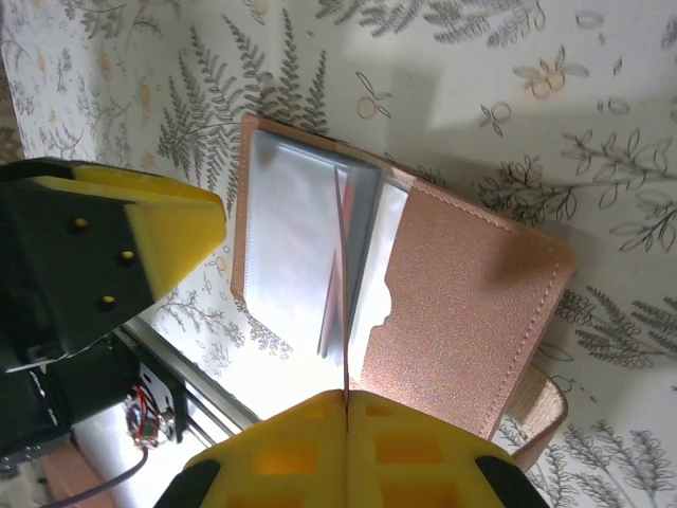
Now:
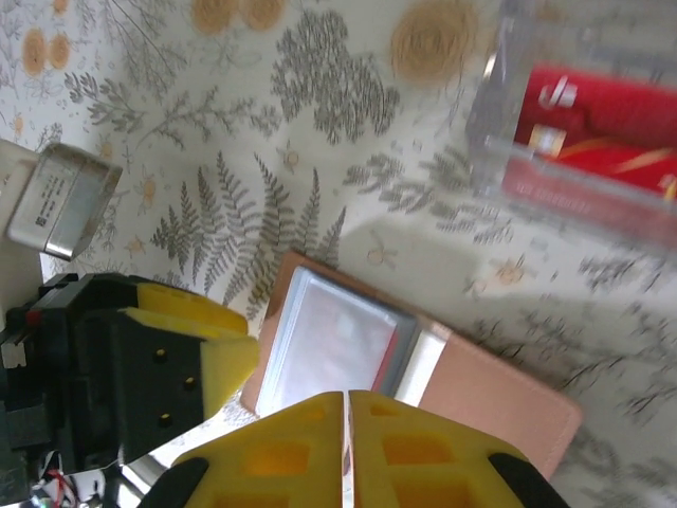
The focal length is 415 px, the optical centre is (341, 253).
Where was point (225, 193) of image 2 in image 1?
[206, 75]
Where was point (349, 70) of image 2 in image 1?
out of view
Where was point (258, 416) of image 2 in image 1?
[276, 323]
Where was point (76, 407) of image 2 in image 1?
[31, 311]
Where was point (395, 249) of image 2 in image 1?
[387, 89]
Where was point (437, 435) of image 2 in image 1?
on the gripper
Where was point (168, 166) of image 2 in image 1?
[154, 62]
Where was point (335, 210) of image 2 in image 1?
[314, 57]
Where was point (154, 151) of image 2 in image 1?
[140, 49]
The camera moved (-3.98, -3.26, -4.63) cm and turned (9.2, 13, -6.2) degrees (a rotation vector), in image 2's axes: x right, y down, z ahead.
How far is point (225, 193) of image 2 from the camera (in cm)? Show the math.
In image 1: (206, 75)
Lens distortion: small
Corrected for the turn = (206, 75) rotated by (-9.2, -13, 6.2) degrees = (122, 117)
Parallax in x = 122 - 225 = -103 px
Pixels from centre = 122 - 341 = -219 px
Depth = (focal length · move right - pixels from centre · move ahead) / parallax = (415 · (-3.98) - (-219) · (-4.63)) / (-103) = (-1651.7 - 1013.97) / (-103) = -2665.67 / (-103) = 25.9 cm
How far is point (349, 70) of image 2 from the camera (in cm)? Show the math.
In image 1: out of view, so can't triangulate
Depth by eye ≈ 21.1 cm
